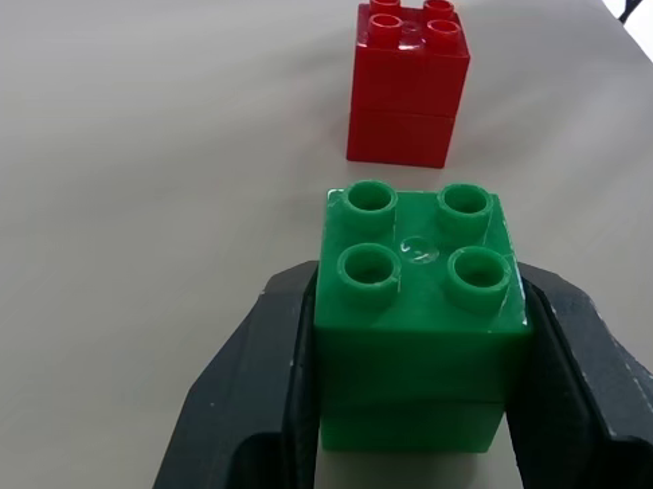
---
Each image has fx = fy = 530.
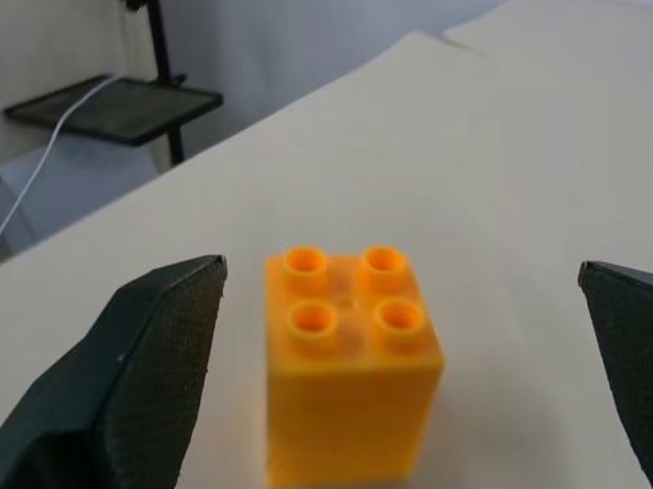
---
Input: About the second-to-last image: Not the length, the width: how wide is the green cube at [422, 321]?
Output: 0.030 meters
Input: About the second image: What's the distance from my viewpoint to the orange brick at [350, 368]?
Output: 0.098 meters
